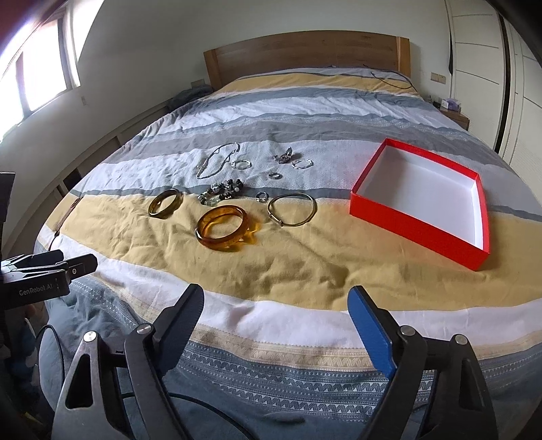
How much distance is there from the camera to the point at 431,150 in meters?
0.362

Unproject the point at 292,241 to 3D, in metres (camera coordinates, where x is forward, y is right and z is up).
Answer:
(0.249, 0.019, -0.013)

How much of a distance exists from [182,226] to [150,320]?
15.2cm

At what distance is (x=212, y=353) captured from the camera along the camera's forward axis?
168 mm

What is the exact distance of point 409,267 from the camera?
194 mm

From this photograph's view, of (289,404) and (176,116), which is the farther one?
(176,116)

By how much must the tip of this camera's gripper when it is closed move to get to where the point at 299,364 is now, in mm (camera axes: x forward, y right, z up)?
(20, 18, -76)

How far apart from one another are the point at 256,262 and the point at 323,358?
0.130 meters

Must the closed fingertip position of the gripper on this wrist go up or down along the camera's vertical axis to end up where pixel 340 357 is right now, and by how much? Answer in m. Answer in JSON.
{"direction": "down", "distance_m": 0.069}

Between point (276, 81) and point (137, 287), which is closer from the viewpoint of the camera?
point (137, 287)

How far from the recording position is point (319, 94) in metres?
0.881

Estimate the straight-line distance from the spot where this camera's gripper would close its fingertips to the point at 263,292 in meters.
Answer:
0.095

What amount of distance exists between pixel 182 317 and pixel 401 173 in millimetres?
384

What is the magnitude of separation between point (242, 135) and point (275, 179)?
26.3 centimetres

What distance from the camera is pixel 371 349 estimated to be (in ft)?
0.243

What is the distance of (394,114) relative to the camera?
0.577 metres

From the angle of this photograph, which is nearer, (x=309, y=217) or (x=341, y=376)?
(x=341, y=376)

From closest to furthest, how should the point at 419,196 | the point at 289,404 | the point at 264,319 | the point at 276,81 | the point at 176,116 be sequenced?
the point at 289,404
the point at 264,319
the point at 419,196
the point at 176,116
the point at 276,81

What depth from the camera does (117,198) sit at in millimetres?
424

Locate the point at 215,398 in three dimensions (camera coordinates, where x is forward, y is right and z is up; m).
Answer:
(0.135, -0.053, -0.149)

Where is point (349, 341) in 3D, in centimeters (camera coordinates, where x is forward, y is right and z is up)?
(15.3, 6.3, -9.5)

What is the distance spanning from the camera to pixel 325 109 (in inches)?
25.91

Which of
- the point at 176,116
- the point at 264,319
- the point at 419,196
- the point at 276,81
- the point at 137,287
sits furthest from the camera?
the point at 276,81

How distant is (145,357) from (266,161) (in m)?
0.406

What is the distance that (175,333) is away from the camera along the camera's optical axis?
0.231ft

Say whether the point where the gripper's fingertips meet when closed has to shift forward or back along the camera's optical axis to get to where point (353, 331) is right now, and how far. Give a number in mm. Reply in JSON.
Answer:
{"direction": "forward", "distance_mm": 32}

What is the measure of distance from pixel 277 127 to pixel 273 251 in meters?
0.435
